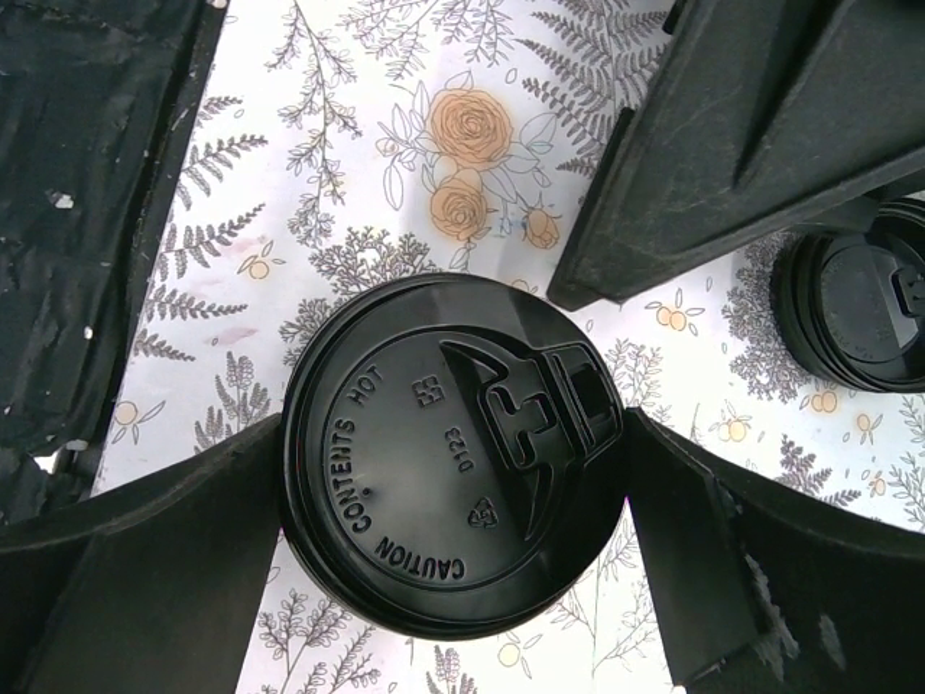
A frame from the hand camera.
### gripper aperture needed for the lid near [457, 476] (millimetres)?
Approximately 76 millimetres

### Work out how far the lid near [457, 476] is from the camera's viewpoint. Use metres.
Approximately 0.128 metres

